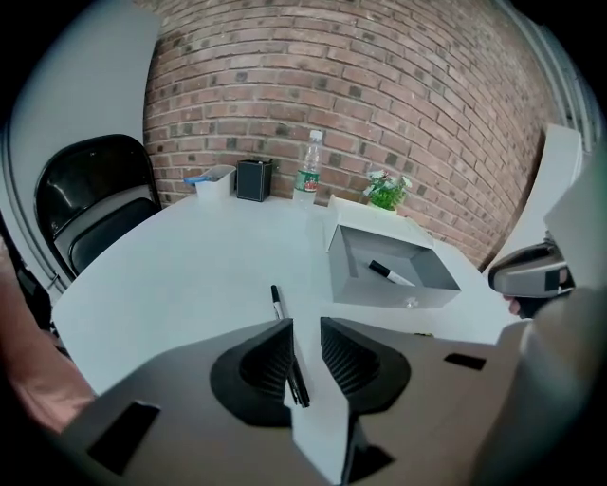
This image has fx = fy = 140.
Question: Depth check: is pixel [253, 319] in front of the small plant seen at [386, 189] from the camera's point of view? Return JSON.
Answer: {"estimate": true}

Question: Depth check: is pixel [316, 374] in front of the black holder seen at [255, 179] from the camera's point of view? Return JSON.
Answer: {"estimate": true}

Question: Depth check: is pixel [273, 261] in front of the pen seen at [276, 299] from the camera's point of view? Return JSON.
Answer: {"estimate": false}

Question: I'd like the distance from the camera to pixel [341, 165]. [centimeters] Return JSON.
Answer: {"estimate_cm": 44.5}

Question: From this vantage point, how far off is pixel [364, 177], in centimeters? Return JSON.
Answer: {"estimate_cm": 46.3}

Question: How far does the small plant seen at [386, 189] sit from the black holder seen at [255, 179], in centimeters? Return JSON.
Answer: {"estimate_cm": 38.8}

